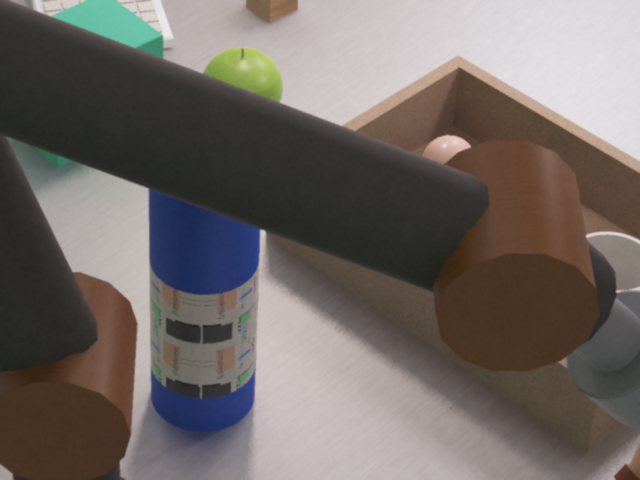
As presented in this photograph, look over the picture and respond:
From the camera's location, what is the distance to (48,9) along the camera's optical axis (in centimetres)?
215.5

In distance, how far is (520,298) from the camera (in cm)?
131.8

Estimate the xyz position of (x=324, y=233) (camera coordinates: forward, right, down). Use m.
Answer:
(1.320, 0.003, -0.004)

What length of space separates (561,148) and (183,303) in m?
0.480

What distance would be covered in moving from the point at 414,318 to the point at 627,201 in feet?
0.821

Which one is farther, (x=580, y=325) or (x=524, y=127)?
(x=524, y=127)

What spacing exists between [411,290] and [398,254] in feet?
1.604

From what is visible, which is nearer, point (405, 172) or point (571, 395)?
point (405, 172)

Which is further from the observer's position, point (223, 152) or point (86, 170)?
point (86, 170)

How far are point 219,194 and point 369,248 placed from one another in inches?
4.00

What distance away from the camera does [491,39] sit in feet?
7.149

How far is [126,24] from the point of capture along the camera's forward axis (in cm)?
200.0

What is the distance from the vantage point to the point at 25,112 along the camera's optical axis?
4.195 feet

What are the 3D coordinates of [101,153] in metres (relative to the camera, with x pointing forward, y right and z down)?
(1.295, -0.135, -0.054)

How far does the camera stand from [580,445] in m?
1.742

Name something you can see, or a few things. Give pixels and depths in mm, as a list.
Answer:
- bottle (201,314): 1650 mm

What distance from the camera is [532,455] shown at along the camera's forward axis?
68.32 inches

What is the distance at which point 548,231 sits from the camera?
1314mm
